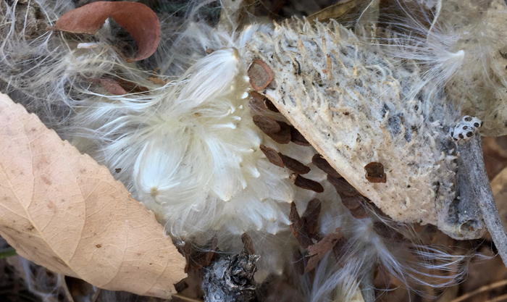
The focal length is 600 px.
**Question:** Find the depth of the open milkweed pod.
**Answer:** 0.138 metres

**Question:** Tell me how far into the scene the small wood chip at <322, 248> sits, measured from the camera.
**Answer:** 0.167 metres

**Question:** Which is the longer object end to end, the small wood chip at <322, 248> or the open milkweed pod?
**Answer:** the open milkweed pod

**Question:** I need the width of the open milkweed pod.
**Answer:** 0.030 metres

